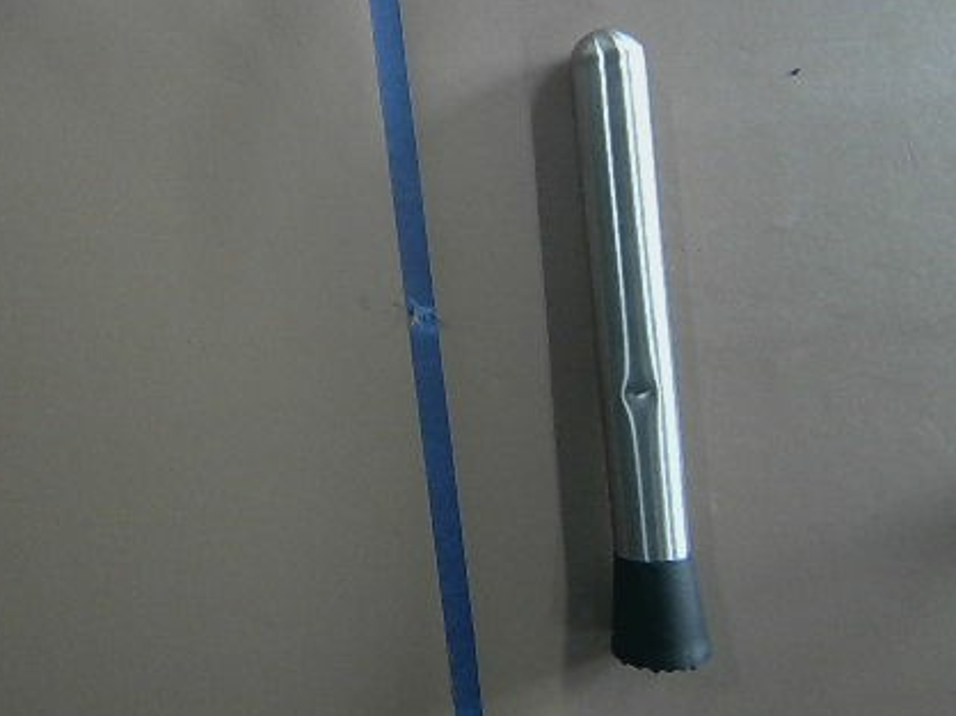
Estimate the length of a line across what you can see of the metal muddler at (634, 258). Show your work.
Actual size ≈ 20.8 cm
Endpoints: (618, 32), (663, 668)
Apparent size = √((663 − 618)² + (668 − 32)²) = 638 px
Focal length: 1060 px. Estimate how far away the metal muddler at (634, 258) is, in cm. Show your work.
Depth = focal length × actual size ÷ apparent size = 1060 × 20.8 ÷ 638 = 34.6 cm
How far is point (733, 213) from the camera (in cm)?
36.3
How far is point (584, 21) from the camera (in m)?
0.36
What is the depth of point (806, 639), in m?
0.37
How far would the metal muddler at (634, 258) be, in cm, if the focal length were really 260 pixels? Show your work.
Depth = focal length × actual size ÷ apparent size = 260 × 20.8 ÷ 638 = 8.5 cm
